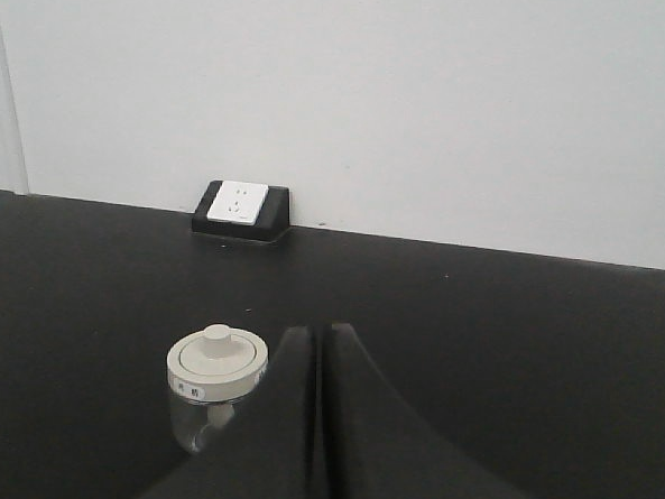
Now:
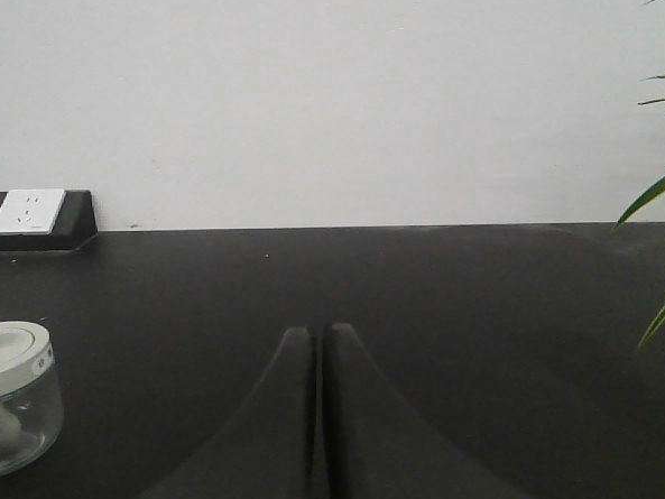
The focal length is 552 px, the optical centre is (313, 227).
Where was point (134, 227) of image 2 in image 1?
[322, 225]
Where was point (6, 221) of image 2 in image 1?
[219, 209]
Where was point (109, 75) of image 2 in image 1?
[319, 85]
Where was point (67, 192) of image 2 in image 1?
[270, 188]
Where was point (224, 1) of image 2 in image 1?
[438, 20]
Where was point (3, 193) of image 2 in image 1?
[219, 182]
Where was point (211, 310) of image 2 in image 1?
[392, 328]
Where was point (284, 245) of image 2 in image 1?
[465, 265]
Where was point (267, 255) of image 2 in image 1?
[447, 275]
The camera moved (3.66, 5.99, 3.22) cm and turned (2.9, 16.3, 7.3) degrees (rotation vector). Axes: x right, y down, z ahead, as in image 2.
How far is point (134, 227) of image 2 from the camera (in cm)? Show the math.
In image 1: (322, 225)
Lens distortion: small
With the camera's turn undone = (322, 225) rotated by (-2.9, -16.3, -7.3) degrees = (163, 263)
Shift in y = 263 - 227 = 36 px
Pixels from centre = 263 - 227 = 36 px
Depth = (focal length * move down - pixels from centre * move ahead) / shift = (552 * 5.99 - 36 * 3.22) / 36 = (3306.48 - 115.92) / 36 = 3190.56 / 36 = 88.6 cm
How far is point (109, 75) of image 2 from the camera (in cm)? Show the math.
In image 1: (319, 85)
Lens distortion: small
With the camera's turn undone = (319, 85) rotated by (-2.9, -16.3, -7.3) degrees = (142, 120)
Shift in y = 120 - 75 = 45 px
Pixels from centre = 120 - 227 = -107 px
Depth = (focal length * move down - pixels from centre * move ahead) / shift = (552 * 5.99 - (-107) * 3.22) / 45 = (3306.48 - (-344.54)) / 45 = 3651.02 / 45 = 81.1 cm
